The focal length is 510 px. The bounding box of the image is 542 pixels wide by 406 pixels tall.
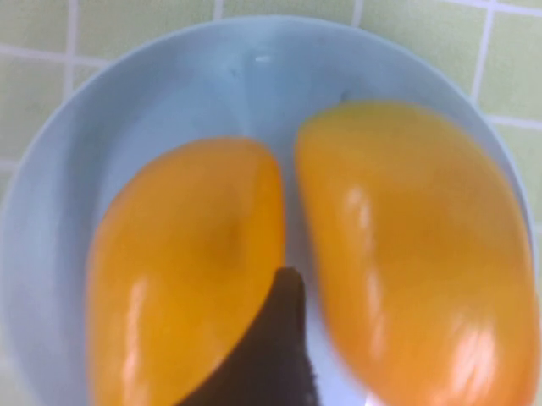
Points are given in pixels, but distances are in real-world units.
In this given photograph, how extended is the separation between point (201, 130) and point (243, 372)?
130 millimetres

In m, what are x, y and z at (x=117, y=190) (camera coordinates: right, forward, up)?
(-0.057, 0.192, 0.009)

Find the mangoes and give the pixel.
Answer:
(182,271)

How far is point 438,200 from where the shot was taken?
0.479ft

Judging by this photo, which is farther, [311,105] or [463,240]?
[311,105]

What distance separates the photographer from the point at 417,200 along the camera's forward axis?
0.480 ft

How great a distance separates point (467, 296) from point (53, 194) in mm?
145

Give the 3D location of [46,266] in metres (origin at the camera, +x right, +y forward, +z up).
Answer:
(-0.084, 0.194, -0.020)

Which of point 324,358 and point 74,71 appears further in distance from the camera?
point 324,358

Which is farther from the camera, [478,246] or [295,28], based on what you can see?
[295,28]

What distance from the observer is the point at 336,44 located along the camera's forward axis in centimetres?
18.3

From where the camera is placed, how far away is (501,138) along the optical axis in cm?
20.4

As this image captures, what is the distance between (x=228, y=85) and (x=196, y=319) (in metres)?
0.09

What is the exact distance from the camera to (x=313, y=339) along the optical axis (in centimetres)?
20.7

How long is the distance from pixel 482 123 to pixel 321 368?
113mm

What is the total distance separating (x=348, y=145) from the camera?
155mm

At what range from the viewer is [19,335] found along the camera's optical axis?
194mm

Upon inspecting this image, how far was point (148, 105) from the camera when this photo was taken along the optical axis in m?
0.19
